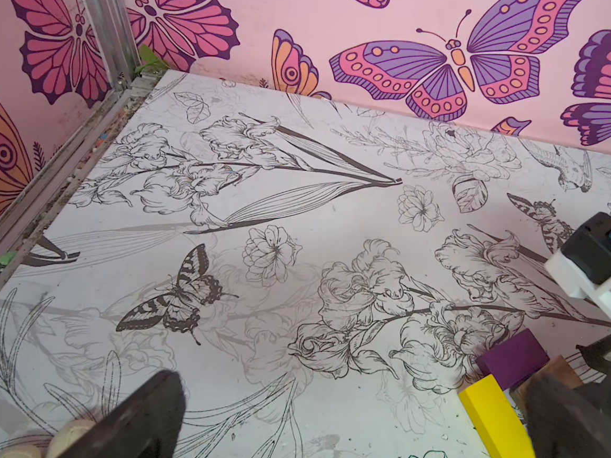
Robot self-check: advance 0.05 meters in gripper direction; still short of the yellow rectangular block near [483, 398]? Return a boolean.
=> True
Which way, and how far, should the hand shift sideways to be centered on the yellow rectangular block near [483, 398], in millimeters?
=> 101 millimeters right
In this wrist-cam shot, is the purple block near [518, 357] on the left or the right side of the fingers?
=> Right
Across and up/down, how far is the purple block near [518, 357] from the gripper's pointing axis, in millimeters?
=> 141 millimeters right; 171 millimeters down
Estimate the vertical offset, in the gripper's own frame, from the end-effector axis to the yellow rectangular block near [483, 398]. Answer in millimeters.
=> 175 millimeters down
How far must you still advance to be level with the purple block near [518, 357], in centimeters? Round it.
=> 15 centimeters
